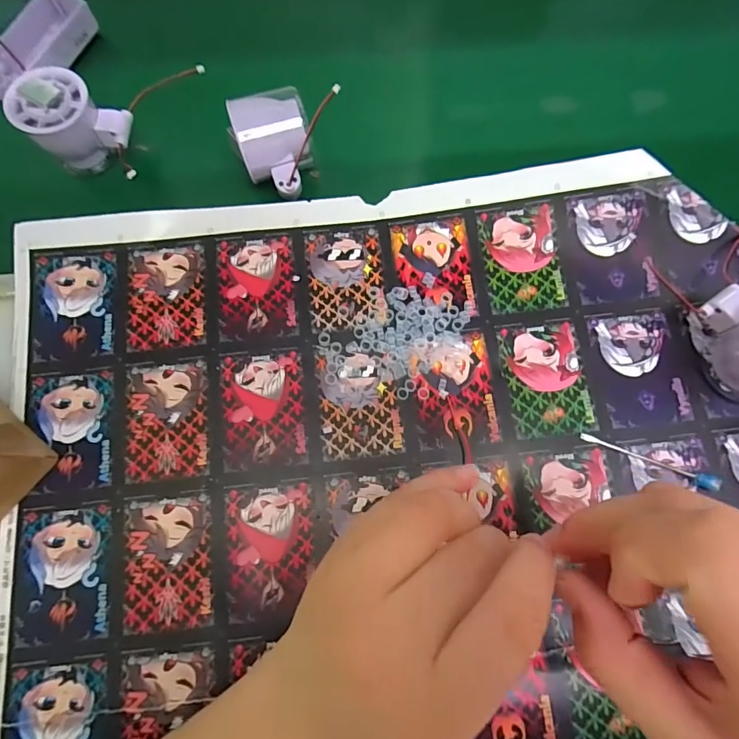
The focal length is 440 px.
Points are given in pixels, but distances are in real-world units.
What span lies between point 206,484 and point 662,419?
0.315 m

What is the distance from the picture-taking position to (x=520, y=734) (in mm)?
259

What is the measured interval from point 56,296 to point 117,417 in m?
0.108

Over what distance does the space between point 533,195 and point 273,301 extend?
213 mm

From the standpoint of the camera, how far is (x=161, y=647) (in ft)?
0.898

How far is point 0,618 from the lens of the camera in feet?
0.912

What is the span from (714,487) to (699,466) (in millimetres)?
15

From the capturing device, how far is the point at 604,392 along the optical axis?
12.25 inches

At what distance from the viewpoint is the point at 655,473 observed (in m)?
0.299

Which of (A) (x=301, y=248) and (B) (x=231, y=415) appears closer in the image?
(B) (x=231, y=415)

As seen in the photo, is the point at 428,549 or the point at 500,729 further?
the point at 500,729

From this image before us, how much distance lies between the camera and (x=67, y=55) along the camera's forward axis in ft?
1.283

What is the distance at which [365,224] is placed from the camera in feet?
1.137

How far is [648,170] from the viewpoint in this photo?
32.4cm

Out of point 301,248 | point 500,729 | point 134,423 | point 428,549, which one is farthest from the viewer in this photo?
point 301,248

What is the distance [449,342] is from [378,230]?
4.13 inches

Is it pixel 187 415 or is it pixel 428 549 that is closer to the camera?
pixel 428 549

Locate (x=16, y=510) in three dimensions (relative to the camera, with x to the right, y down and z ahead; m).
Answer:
(-0.235, 0.094, 0.295)

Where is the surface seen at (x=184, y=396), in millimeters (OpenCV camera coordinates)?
(-130, 19, 311)

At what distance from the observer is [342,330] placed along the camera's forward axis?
32.5 centimetres

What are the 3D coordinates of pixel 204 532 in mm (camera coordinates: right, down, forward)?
(-108, 107, 289)

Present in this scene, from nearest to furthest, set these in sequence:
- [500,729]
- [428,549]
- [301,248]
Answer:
[428,549] → [500,729] → [301,248]

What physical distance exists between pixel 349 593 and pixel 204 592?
17.6 centimetres
